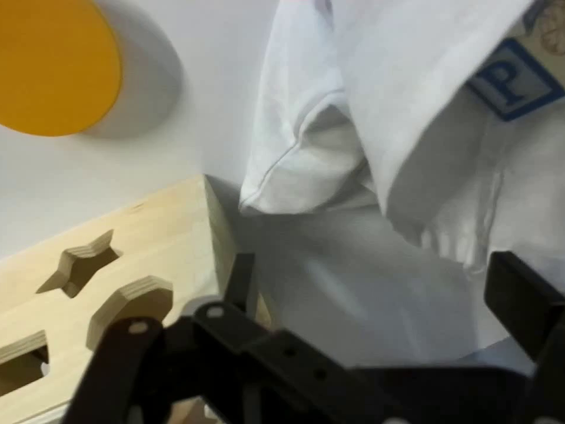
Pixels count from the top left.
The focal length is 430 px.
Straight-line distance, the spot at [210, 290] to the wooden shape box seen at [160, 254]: five centimetres.
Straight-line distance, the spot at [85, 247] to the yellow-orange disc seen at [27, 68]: ten centimetres.
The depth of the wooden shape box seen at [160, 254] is twenty-one centimetres.
